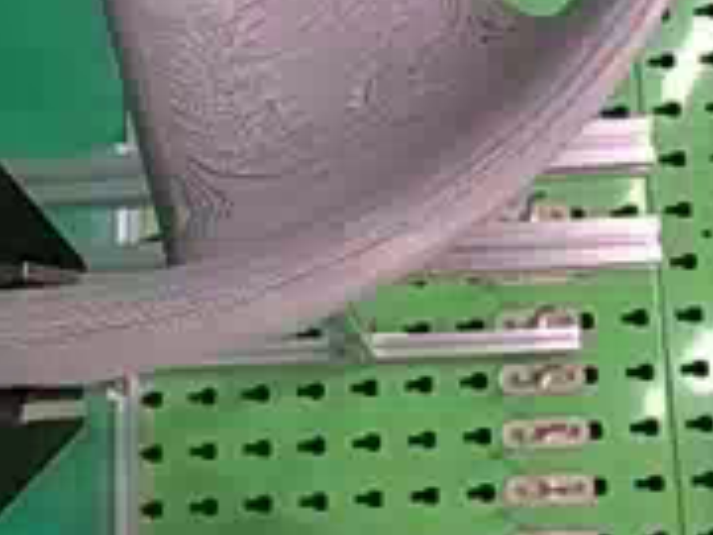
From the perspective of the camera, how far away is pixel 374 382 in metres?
0.777

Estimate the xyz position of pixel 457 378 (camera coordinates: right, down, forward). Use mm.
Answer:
(92, 101, 765)

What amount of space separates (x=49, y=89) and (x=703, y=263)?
57.9cm

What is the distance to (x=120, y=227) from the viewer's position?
0.816m

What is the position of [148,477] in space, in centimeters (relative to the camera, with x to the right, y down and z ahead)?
(-18.6, 19.0, 77.5)

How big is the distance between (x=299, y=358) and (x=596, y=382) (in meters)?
0.267

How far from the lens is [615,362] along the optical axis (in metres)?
0.750

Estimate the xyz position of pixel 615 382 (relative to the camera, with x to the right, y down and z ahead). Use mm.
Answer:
(233, 103, 745)

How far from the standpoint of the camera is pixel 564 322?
76.5 centimetres

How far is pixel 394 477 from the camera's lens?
748 millimetres

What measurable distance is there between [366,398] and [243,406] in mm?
112

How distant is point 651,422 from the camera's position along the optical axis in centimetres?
73.9

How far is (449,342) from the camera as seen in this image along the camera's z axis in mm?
753

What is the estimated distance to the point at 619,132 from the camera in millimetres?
359

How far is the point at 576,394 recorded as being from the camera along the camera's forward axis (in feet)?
2.450

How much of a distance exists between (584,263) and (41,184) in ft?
0.795

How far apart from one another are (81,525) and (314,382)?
0.229m

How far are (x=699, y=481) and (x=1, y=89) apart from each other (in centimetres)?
64.7
